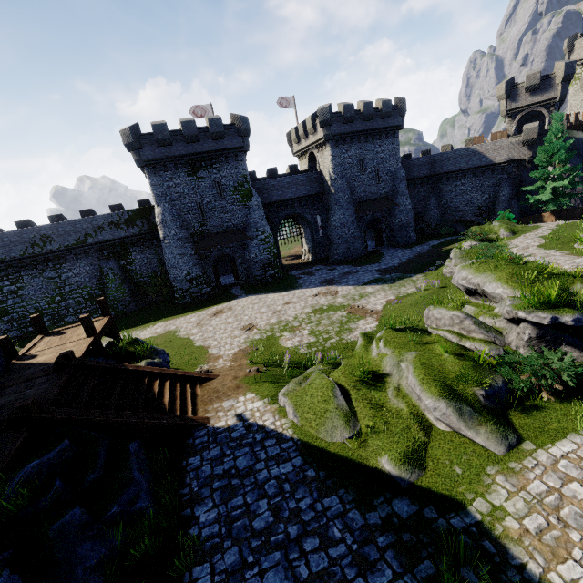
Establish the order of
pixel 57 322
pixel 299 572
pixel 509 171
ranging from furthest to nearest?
1. pixel 509 171
2. pixel 57 322
3. pixel 299 572

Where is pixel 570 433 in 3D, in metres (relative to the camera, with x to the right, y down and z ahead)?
(6.20, 3.14, 6.47)

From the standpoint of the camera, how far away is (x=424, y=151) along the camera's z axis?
142 ft

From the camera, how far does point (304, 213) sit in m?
37.7

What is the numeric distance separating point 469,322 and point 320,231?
2956 centimetres

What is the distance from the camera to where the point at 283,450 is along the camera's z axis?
7.78 meters

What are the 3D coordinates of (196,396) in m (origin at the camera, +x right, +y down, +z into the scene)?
(-3.55, 3.93, 10.88)

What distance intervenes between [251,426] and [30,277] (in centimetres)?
3249

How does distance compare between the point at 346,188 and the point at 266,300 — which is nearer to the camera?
the point at 266,300

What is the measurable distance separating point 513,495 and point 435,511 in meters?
1.52

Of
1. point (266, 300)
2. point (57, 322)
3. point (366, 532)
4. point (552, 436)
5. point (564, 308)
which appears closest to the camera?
point (366, 532)

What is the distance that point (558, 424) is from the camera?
672 centimetres

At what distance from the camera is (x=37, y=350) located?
492 inches

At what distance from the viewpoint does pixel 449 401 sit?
279 inches

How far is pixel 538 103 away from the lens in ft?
113

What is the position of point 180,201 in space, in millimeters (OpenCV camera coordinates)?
(-11165, -9052, 29406)

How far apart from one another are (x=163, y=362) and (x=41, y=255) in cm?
2583

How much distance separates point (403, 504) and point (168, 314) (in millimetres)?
25835

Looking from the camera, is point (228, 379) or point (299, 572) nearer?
point (299, 572)

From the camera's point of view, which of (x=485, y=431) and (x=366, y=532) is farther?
(x=485, y=431)

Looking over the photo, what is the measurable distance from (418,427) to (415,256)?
27667 millimetres

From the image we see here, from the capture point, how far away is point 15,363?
1166 centimetres

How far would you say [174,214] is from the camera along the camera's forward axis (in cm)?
2933
